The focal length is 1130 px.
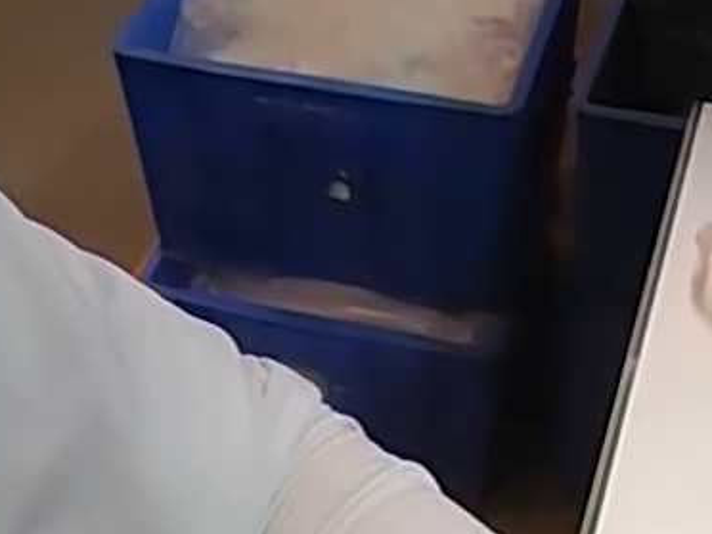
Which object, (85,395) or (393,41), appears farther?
(393,41)

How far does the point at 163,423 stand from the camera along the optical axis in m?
0.284

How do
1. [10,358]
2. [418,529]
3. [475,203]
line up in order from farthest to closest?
[475,203], [418,529], [10,358]

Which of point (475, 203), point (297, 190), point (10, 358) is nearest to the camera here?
point (10, 358)

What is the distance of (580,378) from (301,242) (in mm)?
317

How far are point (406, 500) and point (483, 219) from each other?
2.289 ft

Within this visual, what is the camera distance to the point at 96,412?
0.892ft

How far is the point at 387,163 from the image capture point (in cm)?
103.6

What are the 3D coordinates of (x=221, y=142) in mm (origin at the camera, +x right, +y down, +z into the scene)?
(-133, -123, 1117)

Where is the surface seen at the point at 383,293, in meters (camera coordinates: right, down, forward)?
(0.029, 0.028, 1.188)

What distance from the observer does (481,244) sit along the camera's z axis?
103.1 cm

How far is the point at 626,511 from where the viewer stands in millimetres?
386

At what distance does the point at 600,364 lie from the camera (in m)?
1.085

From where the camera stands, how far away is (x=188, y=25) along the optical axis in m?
1.177

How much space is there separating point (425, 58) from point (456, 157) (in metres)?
0.188

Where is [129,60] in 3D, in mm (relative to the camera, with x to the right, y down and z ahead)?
(-217, -198, 1082)

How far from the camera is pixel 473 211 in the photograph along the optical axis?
1.003 m

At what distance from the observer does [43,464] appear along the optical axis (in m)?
0.267

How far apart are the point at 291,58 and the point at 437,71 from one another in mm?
151

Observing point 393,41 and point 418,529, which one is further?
point 393,41

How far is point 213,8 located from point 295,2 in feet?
0.283

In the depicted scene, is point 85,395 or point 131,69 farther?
point 131,69

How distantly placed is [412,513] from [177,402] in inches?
2.90
